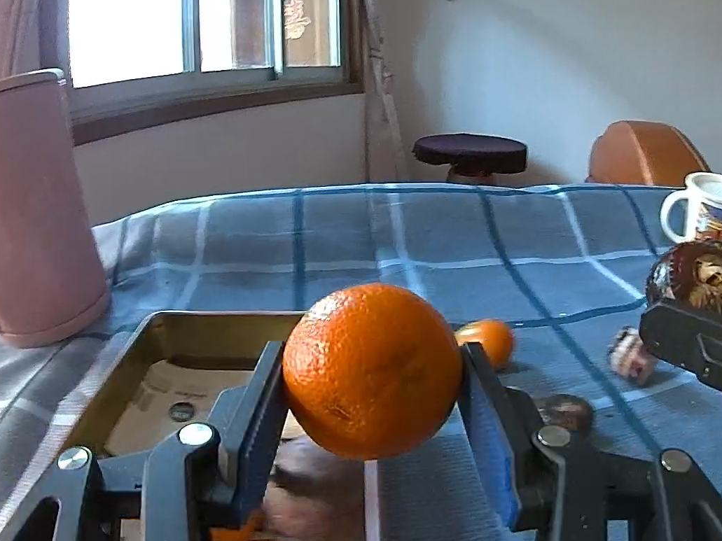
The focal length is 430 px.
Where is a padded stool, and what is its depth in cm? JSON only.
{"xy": [473, 158], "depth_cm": 209.2}
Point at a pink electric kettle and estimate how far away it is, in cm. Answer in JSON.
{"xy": [33, 271], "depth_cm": 28.0}
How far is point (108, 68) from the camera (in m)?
1.068
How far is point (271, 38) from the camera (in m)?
1.752
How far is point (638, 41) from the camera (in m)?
1.922
